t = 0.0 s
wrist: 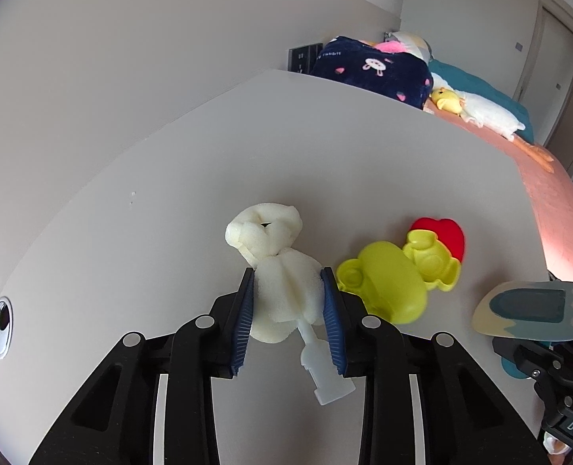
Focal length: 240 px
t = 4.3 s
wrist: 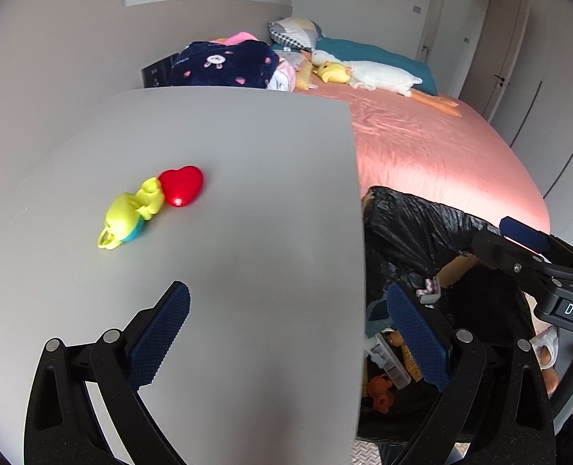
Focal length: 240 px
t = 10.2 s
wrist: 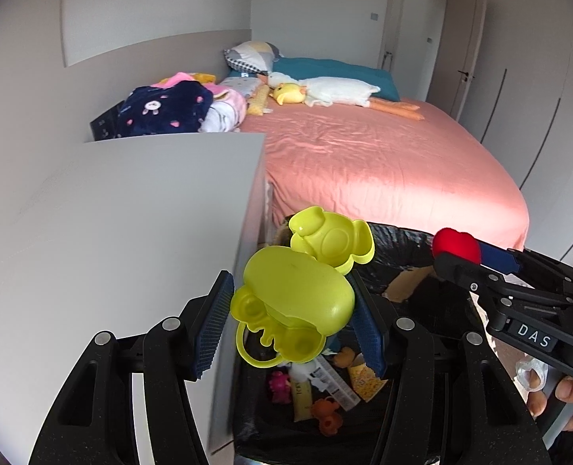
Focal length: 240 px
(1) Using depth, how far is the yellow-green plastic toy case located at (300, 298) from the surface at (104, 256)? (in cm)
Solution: 26.2 centimeters.
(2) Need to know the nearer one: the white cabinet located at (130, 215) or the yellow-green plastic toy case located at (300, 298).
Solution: The yellow-green plastic toy case.
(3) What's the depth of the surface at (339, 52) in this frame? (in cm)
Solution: 223.4 centimeters.
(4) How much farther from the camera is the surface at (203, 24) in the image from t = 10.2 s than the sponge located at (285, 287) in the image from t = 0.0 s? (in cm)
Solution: 84.9 centimeters.
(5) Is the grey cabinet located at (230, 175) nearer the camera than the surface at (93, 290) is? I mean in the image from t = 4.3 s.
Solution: No.
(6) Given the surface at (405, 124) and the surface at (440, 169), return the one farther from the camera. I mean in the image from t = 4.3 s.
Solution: The surface at (405, 124).
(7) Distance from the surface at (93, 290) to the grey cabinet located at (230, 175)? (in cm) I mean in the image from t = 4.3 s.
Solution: 17.7 centimeters.
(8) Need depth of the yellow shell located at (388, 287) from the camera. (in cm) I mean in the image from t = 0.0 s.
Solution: 11.8 centimeters.
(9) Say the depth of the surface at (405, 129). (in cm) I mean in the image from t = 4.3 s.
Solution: 98.8 centimeters.
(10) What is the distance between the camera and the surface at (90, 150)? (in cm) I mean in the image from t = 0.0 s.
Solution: 17.8 centimeters.
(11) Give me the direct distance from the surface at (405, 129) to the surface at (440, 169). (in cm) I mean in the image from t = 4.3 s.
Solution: 28.8 centimeters.
